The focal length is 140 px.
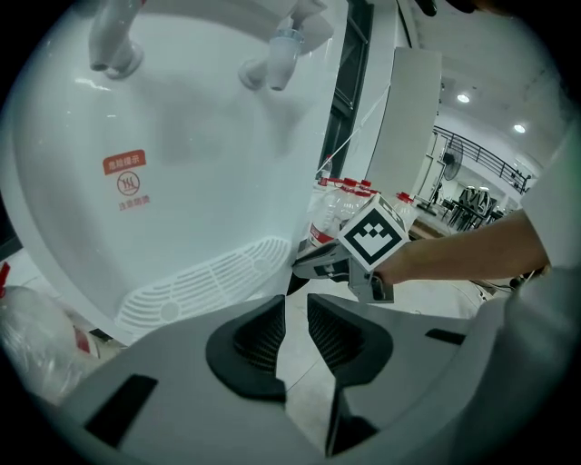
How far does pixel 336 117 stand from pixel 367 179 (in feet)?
2.15

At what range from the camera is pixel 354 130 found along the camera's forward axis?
3.359 ft

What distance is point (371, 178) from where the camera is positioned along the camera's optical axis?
108.5 cm

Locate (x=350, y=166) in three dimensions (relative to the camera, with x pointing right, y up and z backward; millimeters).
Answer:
(551, 598, -1165)

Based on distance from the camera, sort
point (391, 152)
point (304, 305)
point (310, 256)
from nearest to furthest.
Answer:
point (310, 256)
point (304, 305)
point (391, 152)

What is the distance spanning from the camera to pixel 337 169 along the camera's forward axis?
1.26 metres

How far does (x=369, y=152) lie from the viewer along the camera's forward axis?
1.01 meters

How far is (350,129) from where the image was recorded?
3.397 ft

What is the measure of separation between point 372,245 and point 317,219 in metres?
0.59

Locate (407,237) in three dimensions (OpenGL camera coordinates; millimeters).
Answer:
(126, -8, -125)

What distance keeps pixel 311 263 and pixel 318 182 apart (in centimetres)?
72.6

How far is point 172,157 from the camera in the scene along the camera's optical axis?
88 mm

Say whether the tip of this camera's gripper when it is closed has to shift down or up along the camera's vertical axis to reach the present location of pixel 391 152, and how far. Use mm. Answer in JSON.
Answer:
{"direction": "up", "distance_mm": 701}

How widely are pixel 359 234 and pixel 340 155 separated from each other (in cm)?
132.4

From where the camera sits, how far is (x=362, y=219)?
0.483 feet

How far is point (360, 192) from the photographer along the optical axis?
0.54m

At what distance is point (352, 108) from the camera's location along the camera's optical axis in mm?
930

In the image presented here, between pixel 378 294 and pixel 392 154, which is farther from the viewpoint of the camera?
pixel 392 154

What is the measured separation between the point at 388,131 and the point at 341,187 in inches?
33.73

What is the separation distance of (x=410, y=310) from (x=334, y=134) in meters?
1.53

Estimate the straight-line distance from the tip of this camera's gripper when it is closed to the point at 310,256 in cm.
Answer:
14.1

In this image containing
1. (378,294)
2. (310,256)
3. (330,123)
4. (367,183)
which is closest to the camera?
(378,294)

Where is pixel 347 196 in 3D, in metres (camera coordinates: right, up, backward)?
(0.253, 0.155, -0.595)

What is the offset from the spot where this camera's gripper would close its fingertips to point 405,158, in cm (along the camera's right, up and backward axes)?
(90.0, 63.1, -73.1)

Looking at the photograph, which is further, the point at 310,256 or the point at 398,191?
the point at 398,191

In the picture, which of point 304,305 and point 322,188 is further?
point 322,188
